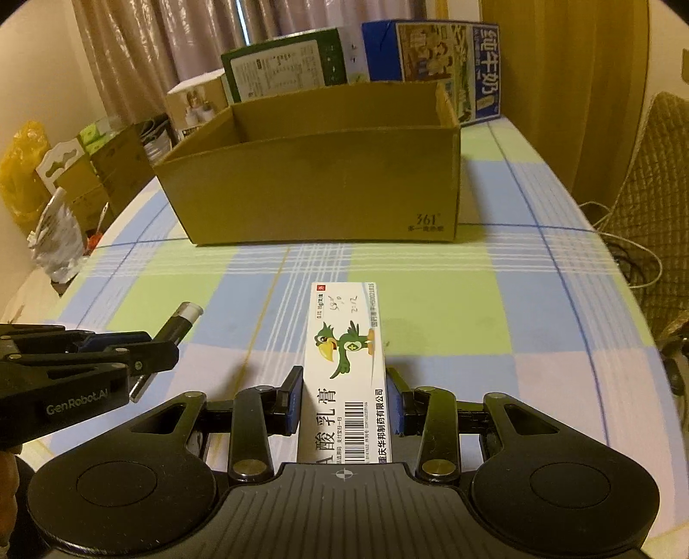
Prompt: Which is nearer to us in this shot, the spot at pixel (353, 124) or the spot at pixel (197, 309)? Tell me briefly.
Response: The spot at pixel (197, 309) is closer.

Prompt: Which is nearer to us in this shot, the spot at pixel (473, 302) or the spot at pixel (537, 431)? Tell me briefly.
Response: The spot at pixel (537, 431) is closer.

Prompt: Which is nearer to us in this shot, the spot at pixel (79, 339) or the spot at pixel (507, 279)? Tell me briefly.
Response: The spot at pixel (79, 339) is closer.

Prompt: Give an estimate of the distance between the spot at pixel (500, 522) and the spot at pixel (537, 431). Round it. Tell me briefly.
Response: My estimate is 4 centimetres.

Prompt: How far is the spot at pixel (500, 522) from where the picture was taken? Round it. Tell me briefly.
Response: 4 centimetres.

